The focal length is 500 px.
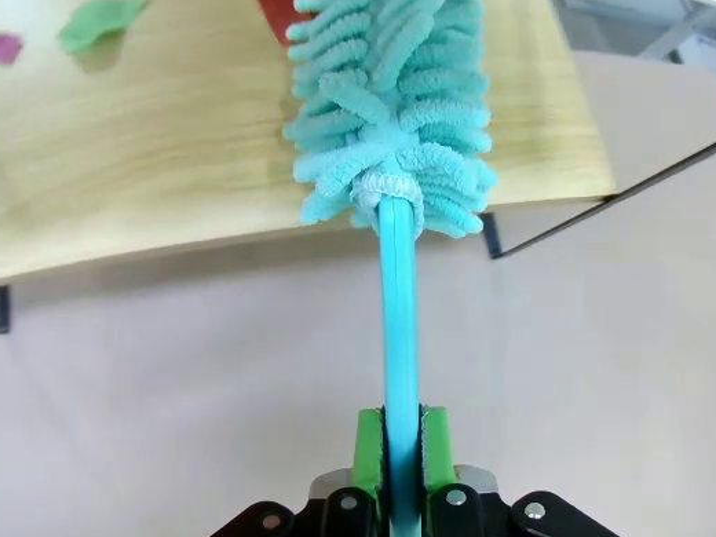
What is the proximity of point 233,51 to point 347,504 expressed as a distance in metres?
0.201

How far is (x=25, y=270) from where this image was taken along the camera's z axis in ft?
0.602

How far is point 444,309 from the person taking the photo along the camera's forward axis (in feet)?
1.231

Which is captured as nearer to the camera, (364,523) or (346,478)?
(364,523)

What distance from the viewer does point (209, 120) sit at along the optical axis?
208 millimetres

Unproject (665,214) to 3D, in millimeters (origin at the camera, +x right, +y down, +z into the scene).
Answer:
(304, -58, 429)

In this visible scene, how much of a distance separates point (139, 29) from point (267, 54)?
6.9 centimetres

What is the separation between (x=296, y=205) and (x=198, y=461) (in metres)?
0.221

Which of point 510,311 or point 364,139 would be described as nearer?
point 364,139

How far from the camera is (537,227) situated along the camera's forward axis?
1.313 feet

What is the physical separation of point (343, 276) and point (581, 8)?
1.773 meters

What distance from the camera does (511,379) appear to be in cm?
37.3

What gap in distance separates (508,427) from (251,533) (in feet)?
1.027

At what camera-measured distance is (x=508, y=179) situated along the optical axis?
0.731ft

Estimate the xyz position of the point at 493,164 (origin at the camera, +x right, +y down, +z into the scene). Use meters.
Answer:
(0.063, -0.049, 0.223)

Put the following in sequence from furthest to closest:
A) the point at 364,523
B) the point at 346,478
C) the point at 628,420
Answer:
the point at 628,420, the point at 346,478, the point at 364,523

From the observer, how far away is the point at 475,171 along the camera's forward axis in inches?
5.85

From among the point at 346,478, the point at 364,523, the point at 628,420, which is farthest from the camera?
the point at 628,420

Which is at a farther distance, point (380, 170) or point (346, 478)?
point (380, 170)

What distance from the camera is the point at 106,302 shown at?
1.107 ft

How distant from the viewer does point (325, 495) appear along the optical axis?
0.108 m

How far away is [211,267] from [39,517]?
0.243 m

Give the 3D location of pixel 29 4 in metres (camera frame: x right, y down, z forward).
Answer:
(-0.183, -0.148, 0.206)
